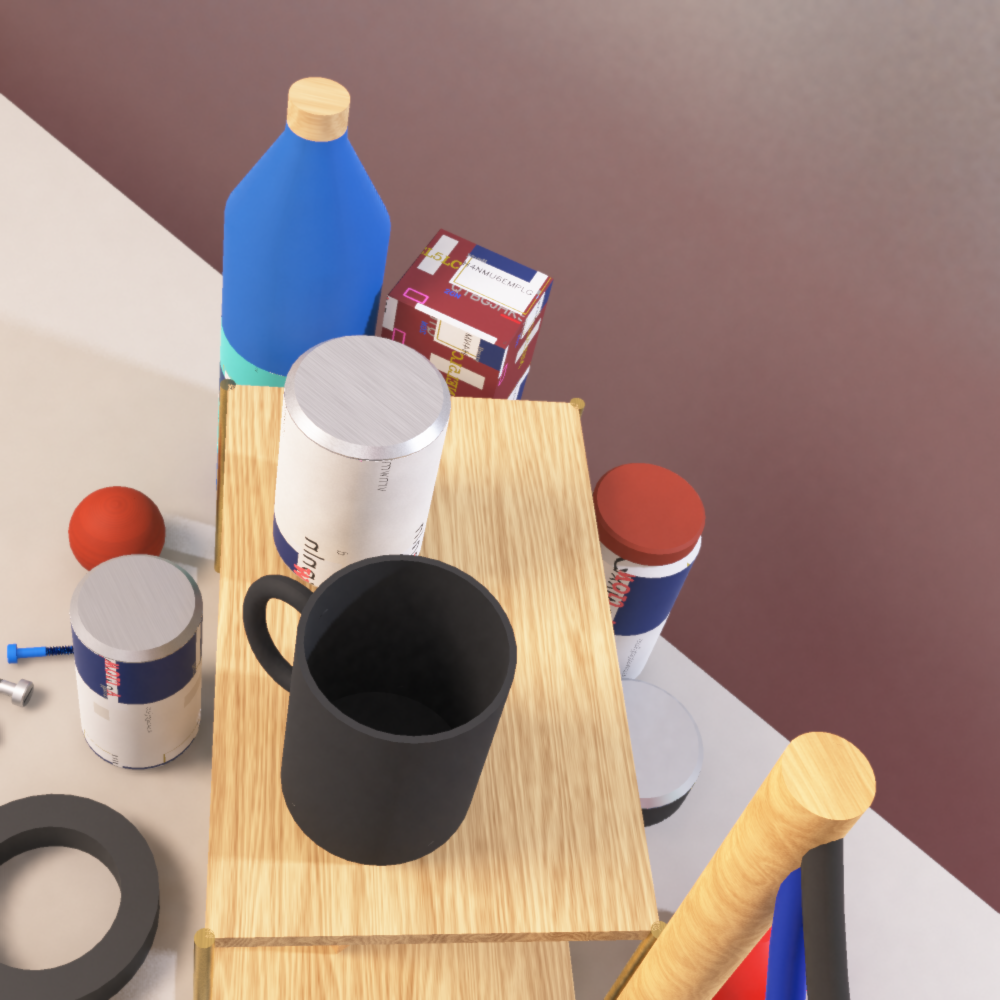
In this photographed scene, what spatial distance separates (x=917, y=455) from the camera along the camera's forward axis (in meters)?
1.10

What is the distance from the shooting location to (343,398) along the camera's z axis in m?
0.63

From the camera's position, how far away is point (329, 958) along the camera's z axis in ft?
2.45

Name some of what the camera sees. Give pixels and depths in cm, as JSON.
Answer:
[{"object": "can", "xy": [357, 454], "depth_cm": 61.3}, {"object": "bolt", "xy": [35, 652], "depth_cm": 83.0}]

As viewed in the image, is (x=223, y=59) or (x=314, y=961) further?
(x=223, y=59)

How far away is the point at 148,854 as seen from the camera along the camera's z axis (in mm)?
750

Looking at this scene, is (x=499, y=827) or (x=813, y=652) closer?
(x=499, y=827)

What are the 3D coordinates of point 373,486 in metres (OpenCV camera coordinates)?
(-0.055, -0.006, 0.629)

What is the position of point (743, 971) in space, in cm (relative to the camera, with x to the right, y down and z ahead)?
(12.3, 23.8, 72.6)

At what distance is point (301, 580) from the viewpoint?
698mm

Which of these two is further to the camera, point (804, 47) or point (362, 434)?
point (804, 47)

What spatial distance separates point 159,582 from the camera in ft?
2.42

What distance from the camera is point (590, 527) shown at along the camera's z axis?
29.51 inches

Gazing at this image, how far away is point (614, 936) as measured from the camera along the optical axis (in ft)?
2.03

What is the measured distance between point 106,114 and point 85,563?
0.95m

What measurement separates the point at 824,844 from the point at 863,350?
2.348ft

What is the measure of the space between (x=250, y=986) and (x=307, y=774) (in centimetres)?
20.9

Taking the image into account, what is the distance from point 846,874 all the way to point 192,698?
0.39 metres
